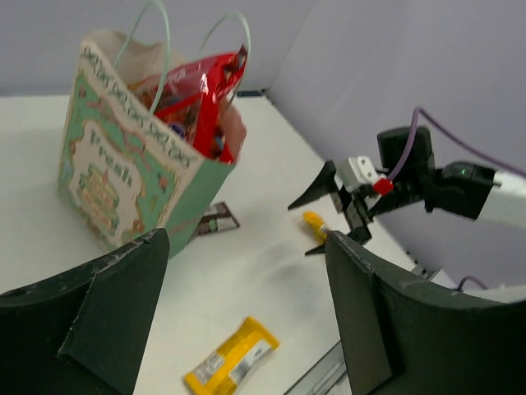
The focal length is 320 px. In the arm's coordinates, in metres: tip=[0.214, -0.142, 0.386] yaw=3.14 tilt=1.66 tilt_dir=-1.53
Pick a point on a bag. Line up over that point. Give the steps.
Bag: at (132, 177)
Where the gripper would land: below the picture
Error right in the picture ~ -0.074 m
Error up in the picture ~ 0.191 m
Picture right, in the arm's axes = (cos(yaw), sin(yaw)) = (cos(3.14), sin(3.14)) = (-1.000, 0.002)
Picture up, in the arm's axes = (-sin(yaw), cos(yaw)) = (-0.002, -1.000)
Move = error right * picture right + error up * picture up = -0.074 * (-1.000, 0.002) + 0.191 * (-0.002, -1.000) = (0.074, -0.191) m
New position = tip + move = (0.214, -0.142) + (0.074, -0.191) = (0.288, -0.333) m
Length of the move = sqrt(0.074**2 + (-0.191)**2) = 0.205 m
Already lined up (within 0.02 m)? 0.205 >= 0.02, so no
